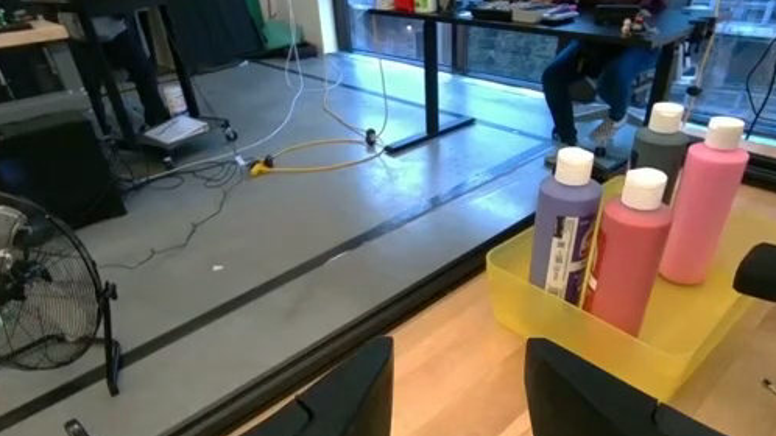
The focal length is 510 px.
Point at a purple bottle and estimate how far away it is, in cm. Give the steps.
Pixel: (566, 228)
Edge pixels: (537, 219), (592, 229)
Span in the image = sqrt((592 - 537)^2 + (229 - 219)^2) = 56 px
Actual span: about 4.4 cm
Distance = focal length * actual span / span in the image = 510 * 4.4 / 56 = 40.1 cm
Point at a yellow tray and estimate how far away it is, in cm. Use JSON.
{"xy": [606, 352], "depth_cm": 39.4}
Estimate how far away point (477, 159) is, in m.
2.897
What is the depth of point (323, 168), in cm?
285.8
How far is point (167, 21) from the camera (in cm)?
298.1
